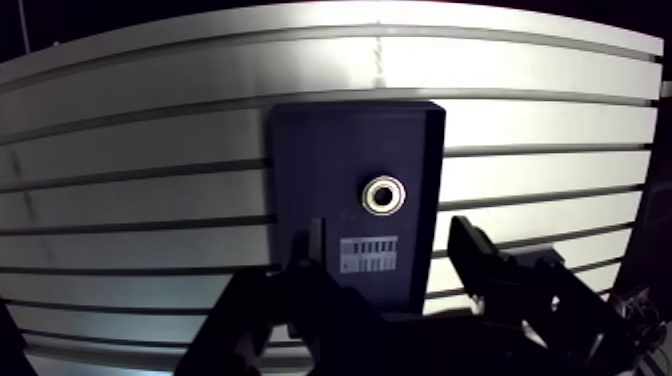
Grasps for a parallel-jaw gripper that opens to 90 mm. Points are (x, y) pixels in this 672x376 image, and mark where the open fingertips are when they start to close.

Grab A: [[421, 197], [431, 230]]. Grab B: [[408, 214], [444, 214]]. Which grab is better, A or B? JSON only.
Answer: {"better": "B", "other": "too_narrow"}

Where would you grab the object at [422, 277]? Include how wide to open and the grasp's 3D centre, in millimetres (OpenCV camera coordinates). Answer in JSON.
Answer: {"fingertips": [[410, 217], [441, 215]], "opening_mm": 28, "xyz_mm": [89, 21, 318]}

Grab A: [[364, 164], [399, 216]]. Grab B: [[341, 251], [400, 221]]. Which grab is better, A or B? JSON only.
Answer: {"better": "A", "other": "misses"}

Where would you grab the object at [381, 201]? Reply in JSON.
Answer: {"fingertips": [[351, 210], [409, 174]]}

